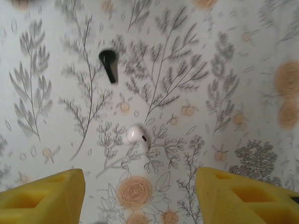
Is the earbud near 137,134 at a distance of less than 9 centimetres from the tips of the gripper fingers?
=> no
